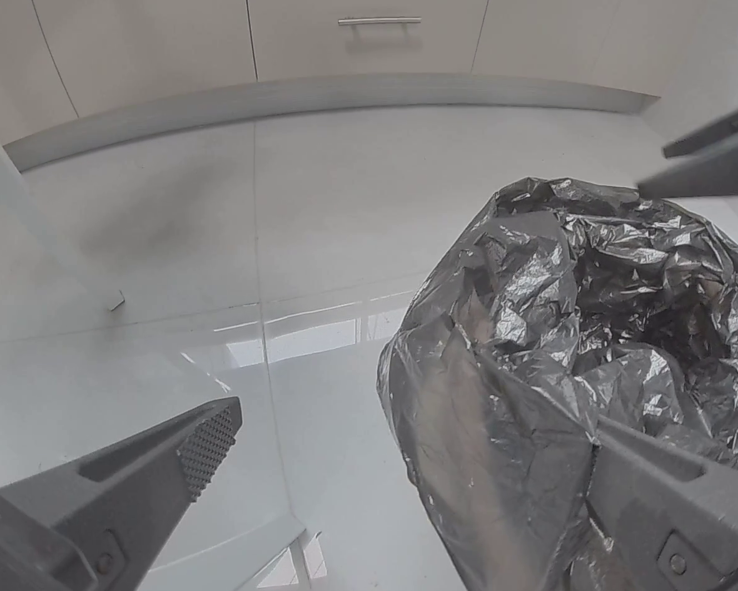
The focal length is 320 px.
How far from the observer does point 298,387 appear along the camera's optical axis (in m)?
0.368

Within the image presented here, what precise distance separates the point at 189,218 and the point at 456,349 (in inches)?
20.41

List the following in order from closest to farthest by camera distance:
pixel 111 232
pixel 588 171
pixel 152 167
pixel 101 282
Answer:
pixel 101 282 → pixel 111 232 → pixel 152 167 → pixel 588 171

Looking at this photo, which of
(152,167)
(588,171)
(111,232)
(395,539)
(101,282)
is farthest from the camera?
(588,171)

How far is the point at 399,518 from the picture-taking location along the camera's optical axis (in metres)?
0.303

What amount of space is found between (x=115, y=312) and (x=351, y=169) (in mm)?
449

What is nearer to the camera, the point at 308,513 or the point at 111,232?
the point at 308,513

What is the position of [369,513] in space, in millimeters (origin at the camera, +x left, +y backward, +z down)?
(2, -304, 224)

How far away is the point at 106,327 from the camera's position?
1.252ft

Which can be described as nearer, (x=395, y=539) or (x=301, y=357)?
(x=395, y=539)

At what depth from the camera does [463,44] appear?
0.519 m

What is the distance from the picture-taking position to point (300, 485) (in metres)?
0.315

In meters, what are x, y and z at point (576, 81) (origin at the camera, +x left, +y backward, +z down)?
(-0.548, -0.632, -0.547)

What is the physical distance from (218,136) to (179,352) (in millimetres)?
468

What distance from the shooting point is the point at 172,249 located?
0.450 m

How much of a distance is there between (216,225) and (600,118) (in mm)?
1107

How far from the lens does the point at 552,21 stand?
1.586 feet

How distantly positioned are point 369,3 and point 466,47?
0.755 ft

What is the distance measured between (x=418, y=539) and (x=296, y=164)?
0.589 metres

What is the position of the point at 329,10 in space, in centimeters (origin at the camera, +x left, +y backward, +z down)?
(7.5, -42.3, -48.3)

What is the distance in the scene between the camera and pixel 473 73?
0.585m

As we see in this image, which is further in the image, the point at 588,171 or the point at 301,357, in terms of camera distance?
the point at 588,171

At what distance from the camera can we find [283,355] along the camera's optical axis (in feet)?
1.265
